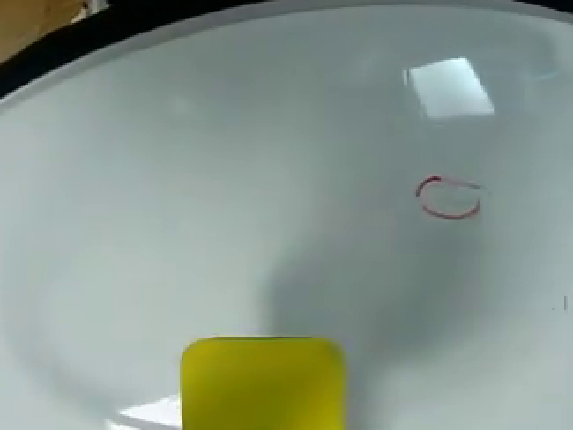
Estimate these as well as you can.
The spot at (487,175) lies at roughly 19.9 cm from the camera.
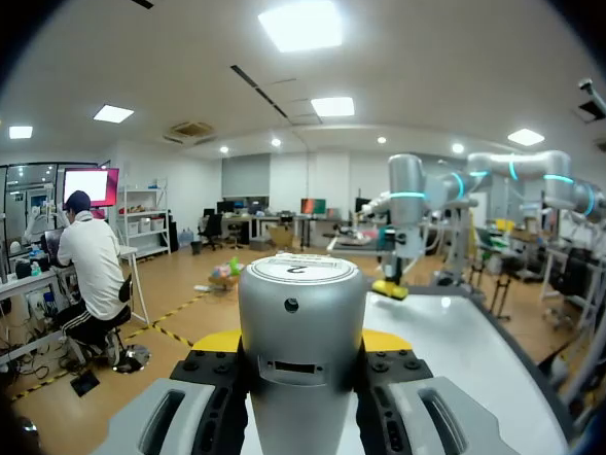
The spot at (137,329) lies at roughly 141.2 cm from the camera.
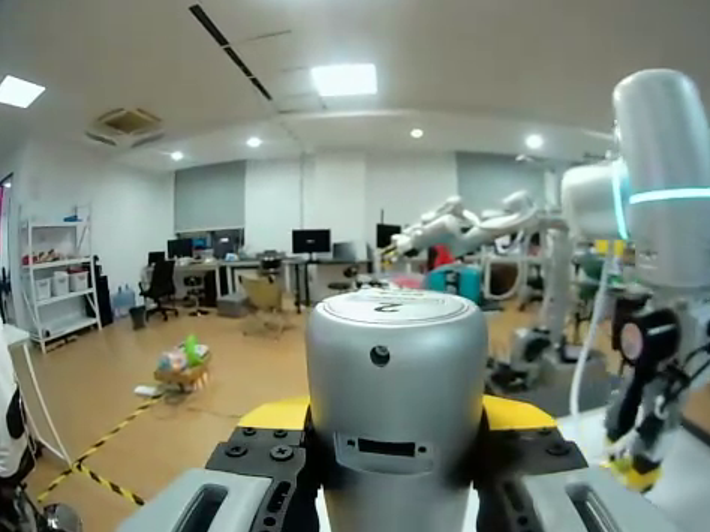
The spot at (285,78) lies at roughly 266.2 cm from the camera.
